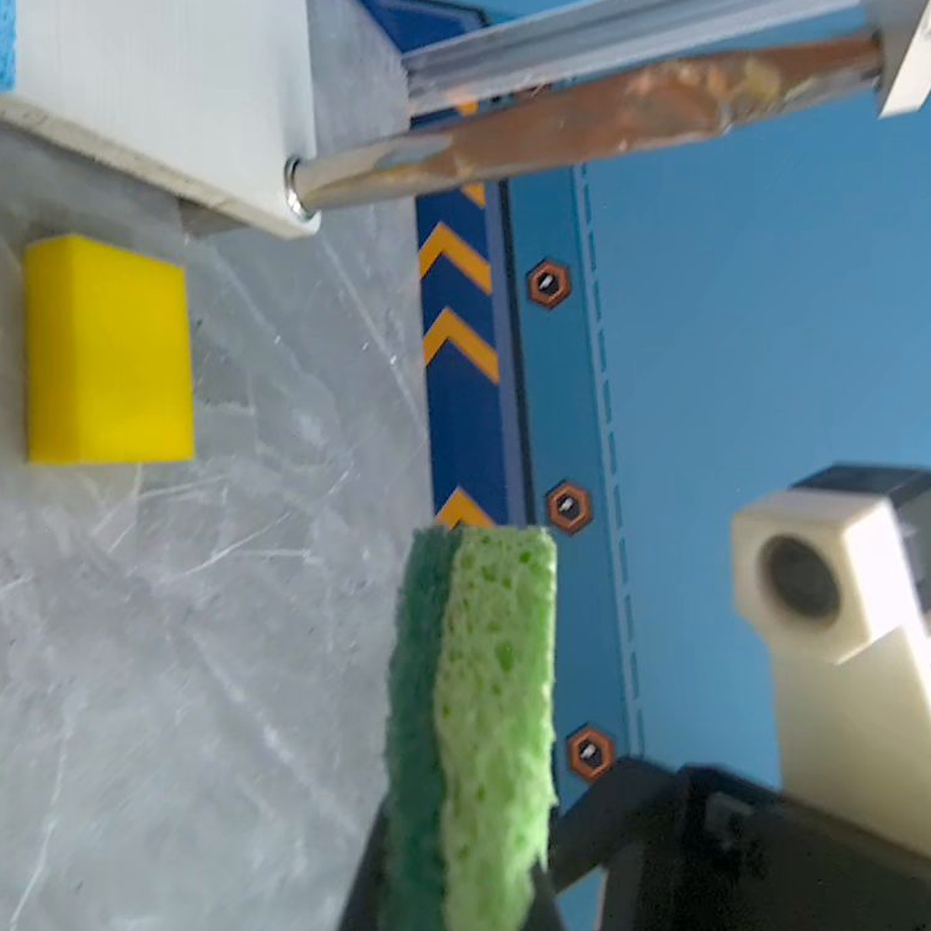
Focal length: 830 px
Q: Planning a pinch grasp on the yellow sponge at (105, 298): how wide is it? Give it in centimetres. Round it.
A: 7 cm
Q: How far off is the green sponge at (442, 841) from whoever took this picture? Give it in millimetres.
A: 80 mm
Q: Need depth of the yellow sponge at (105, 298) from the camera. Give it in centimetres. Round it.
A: 34 cm
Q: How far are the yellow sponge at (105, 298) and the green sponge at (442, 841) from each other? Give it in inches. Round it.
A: 12 in
